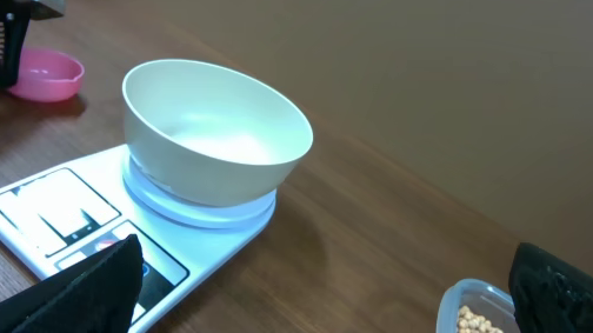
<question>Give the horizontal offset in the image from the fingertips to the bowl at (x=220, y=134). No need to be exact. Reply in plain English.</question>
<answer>The left-right offset of the bowl at (x=220, y=134) with respect to the end effector is 11 centimetres to the left.</answer>
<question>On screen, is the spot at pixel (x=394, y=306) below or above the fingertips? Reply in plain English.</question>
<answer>In the photo, the spot at pixel (x=394, y=306) is below the fingertips.</answer>
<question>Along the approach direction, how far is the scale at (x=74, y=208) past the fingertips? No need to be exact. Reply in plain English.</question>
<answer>The scale at (x=74, y=208) lies ahead of the gripper tips, along the gripper axis, by 15 centimetres.</answer>
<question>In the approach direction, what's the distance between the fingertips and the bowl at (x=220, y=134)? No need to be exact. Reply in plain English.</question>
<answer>Depth-wise, along the approach, the bowl at (x=220, y=134) lies in front of the fingers by 28 centimetres.</answer>
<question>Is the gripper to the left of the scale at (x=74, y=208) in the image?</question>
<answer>No</answer>
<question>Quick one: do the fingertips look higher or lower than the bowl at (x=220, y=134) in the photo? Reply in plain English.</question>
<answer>In the photo, the fingertips appear lower than the bowl at (x=220, y=134).</answer>
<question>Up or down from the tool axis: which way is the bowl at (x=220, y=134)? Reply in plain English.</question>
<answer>To aim directly at the bowl at (x=220, y=134), the end effector must shift, in its own frame, down.</answer>
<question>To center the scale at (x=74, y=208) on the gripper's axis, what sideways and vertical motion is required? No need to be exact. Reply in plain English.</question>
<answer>To center the scale at (x=74, y=208) on the tool axis, the gripper moves 19 centimetres to the left and 10 centimetres down.</answer>
